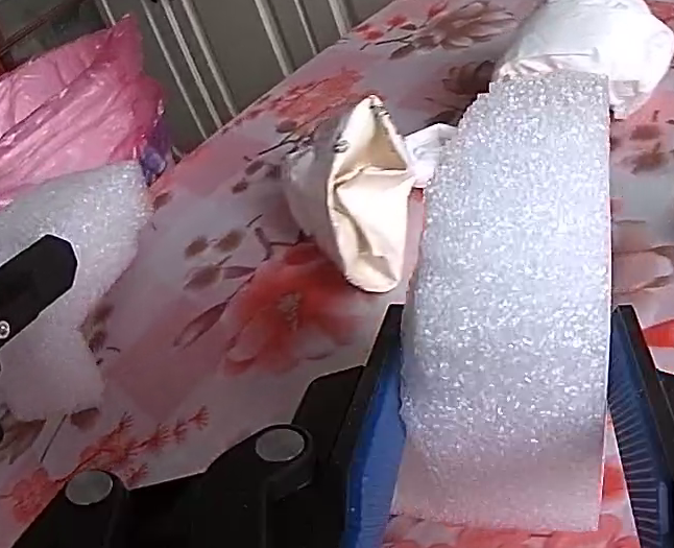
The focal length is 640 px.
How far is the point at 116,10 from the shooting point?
3.967ft

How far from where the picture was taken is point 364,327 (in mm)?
259

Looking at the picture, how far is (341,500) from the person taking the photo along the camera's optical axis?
7.7cm

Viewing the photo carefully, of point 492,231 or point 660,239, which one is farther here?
point 660,239

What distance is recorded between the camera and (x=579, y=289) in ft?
0.299

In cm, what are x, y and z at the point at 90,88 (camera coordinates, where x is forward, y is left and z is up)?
(38.7, 16.6, 11.1)

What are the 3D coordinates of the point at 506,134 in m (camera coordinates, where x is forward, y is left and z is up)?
(0.105, -0.029, 0.024)

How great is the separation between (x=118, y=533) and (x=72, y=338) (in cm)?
15.7

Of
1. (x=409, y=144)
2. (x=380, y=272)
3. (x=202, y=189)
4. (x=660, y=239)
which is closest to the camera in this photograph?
(x=660, y=239)

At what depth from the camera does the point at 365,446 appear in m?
0.085

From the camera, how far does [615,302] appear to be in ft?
0.714

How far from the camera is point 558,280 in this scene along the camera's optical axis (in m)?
0.092

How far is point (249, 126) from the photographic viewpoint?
431mm

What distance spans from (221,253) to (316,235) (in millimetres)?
86

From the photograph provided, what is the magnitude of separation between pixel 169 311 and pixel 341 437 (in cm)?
24.4

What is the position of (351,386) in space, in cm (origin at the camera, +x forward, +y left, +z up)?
(10.0, -0.2, -1.8)

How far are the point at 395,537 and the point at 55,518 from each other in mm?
137

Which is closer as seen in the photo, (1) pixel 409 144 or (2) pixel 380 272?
(2) pixel 380 272

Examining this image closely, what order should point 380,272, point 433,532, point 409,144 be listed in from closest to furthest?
point 433,532
point 380,272
point 409,144

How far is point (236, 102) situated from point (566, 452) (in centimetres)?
104.9

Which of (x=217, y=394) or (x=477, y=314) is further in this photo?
(x=217, y=394)

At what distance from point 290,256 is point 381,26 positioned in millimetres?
260

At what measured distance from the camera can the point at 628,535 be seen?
6.29 inches
